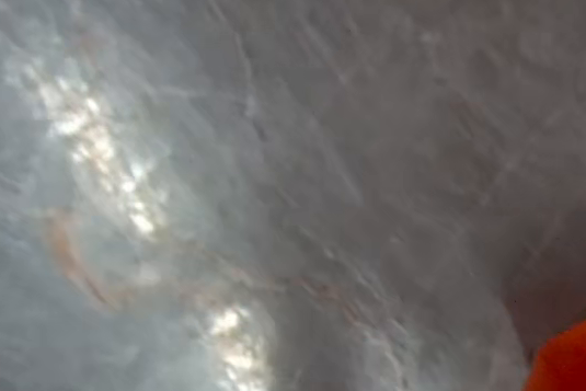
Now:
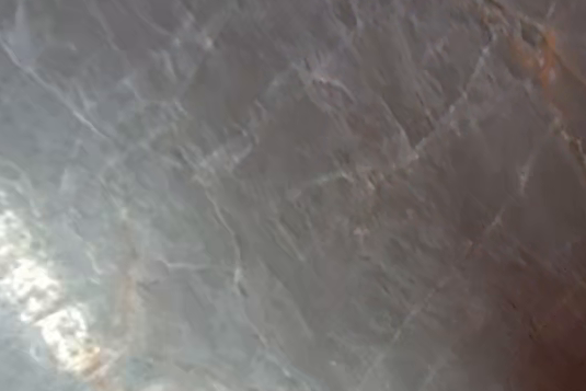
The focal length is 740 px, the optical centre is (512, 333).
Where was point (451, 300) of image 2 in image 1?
[565, 147]
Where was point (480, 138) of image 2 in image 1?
out of view
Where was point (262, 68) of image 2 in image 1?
out of view
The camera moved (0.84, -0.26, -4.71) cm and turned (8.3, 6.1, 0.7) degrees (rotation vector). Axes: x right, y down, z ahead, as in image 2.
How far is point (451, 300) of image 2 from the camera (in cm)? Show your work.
Same point in image 1: (565, 147)
Lens distortion: small, but non-square pixels can throw off triangulation
Estimated depth ≈ 15.1 cm
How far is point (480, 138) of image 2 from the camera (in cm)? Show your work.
Same point in image 1: out of view, so can't triangulate
Estimated depth ≈ 14.4 cm
